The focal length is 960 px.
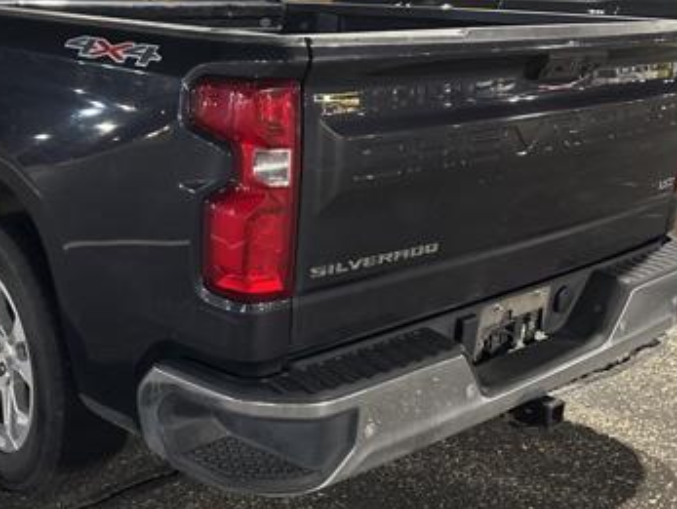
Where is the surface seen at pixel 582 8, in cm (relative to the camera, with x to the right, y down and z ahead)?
(213, -217, 860)

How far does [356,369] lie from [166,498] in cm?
109

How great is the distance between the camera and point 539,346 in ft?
9.65

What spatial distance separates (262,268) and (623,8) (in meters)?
7.04

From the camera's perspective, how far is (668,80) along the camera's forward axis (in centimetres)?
311

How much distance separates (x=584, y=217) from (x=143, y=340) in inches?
55.2

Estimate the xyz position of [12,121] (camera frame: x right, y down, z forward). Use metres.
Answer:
(-0.92, -0.37, 2.60)

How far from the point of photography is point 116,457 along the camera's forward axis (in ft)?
10.8

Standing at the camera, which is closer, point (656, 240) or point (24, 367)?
point (24, 367)

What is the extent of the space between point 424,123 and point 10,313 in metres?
1.42

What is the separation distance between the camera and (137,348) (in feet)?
7.76

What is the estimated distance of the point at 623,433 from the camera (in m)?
3.74

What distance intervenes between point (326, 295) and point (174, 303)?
1.18ft

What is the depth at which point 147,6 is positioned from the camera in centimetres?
393

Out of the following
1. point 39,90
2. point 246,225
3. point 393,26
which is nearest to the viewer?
point 246,225

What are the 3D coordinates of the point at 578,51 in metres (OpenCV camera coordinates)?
(0.64, -0.55, 2.64)

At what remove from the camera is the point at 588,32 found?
2734 millimetres

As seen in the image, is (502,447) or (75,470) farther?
(502,447)

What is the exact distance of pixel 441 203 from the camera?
2446 millimetres

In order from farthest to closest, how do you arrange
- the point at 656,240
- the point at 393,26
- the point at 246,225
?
the point at 393,26
the point at 656,240
the point at 246,225

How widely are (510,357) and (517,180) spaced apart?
1.77ft

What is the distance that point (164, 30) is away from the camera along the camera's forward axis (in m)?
2.22

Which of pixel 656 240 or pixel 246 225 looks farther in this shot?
pixel 656 240
